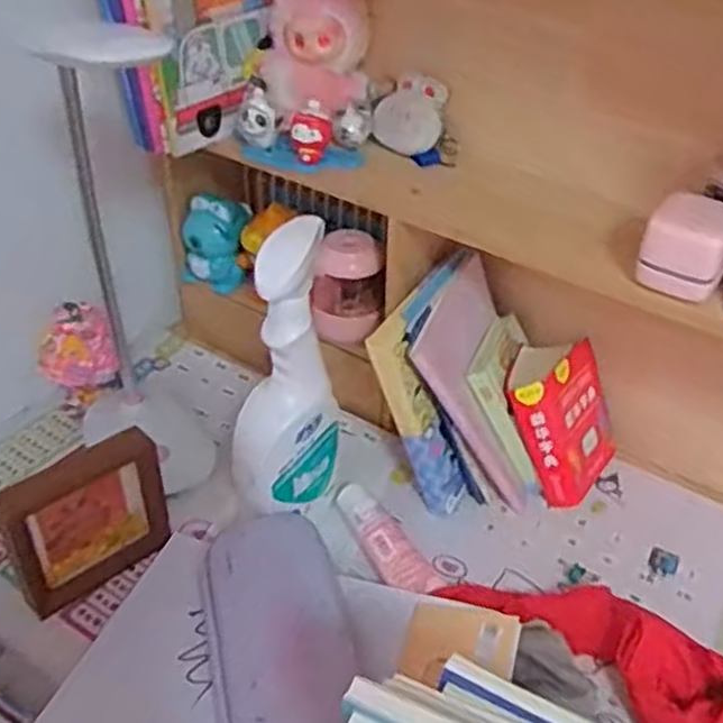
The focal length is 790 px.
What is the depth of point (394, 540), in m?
0.679
